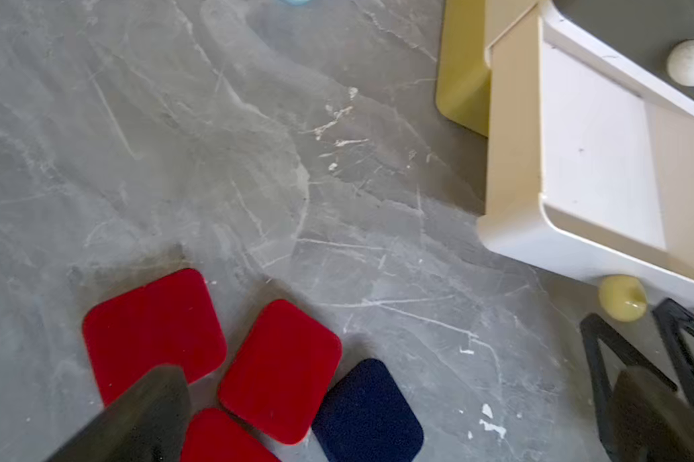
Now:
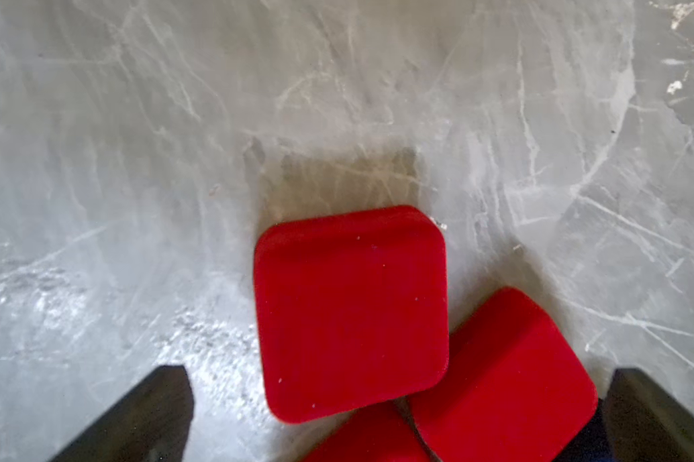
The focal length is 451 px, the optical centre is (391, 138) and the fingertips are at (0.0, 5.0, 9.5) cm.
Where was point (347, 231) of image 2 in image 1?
[139, 289]
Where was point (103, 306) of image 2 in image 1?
out of view
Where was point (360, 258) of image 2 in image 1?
[150, 299]
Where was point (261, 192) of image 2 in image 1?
[83, 297]
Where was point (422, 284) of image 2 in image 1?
[196, 306]
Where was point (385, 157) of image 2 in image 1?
[162, 253]
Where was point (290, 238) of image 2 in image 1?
[103, 305]
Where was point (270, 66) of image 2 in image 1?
[76, 225]
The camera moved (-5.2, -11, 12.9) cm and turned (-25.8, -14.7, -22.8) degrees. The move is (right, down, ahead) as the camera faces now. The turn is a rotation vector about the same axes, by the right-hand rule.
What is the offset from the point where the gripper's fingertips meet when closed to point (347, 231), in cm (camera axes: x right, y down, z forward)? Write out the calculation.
Same point in image 1: (139, 289)
Lens distortion: small
Corrected for the turn = (139, 289) rotated by (25.8, 14.7, 22.8) degrees = (278, 4)
Shift in y = 4 - 231 = -227 px
Pixels from centre = 4 - 138 = -134 px
Depth = (focal length * move down - pixels from centre * move ahead) / shift = (451 * (-11) - (-134) * 12.9) / (-227) = (-4961 - (-1728.6)) / (-227) = -3232.4 / (-227) = 14.2 cm
Right of the camera ≈ -1.4 cm
Down from the camera ≈ 2.7 cm
From the fingertips = (right, down, depth) - fingertips = (-1.4, 2.7, 14.2) - (0.0, 5.0, 9.5) = (-1.4, -2.3, 4.7) cm
Between the fingers? no
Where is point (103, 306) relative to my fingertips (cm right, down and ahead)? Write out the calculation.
Same point in image 1: out of view, so can't triangulate
Estimated depth ≈ 13.5 cm
Right of the camera ≈ -8.7 cm
Down from the camera ≈ 4.7 cm
From the fingertips = (right, down, depth) - fingertips = (-8.7, 4.7, 13.5) - (0.0, 5.0, 9.5) = (-8.7, -0.3, 4.0) cm
Between the fingers? no
